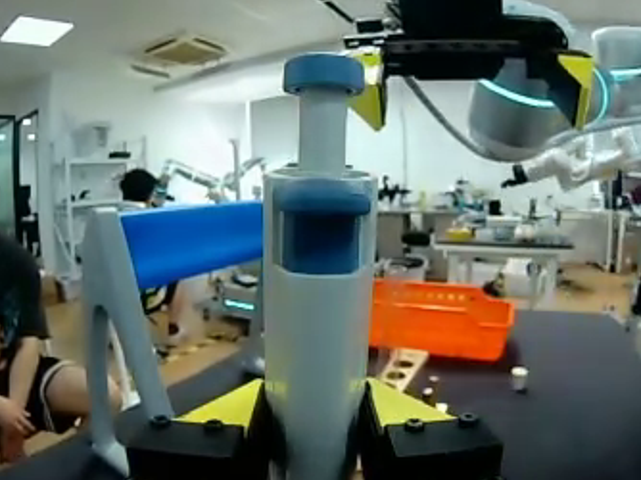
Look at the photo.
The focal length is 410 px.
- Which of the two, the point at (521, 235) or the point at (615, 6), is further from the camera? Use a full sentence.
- For the point at (521, 235) versus the point at (615, 6), the deeper object is the point at (615, 6).
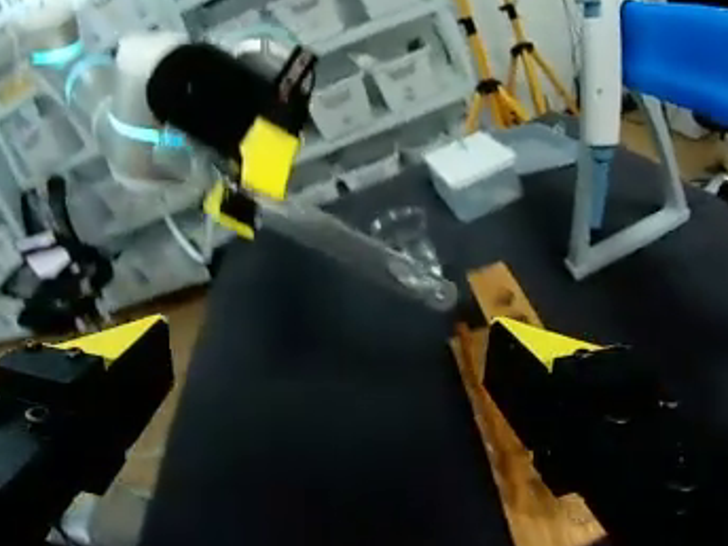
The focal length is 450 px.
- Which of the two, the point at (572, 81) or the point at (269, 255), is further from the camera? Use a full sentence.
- For the point at (572, 81) versus the point at (269, 255), the deeper object is the point at (572, 81).
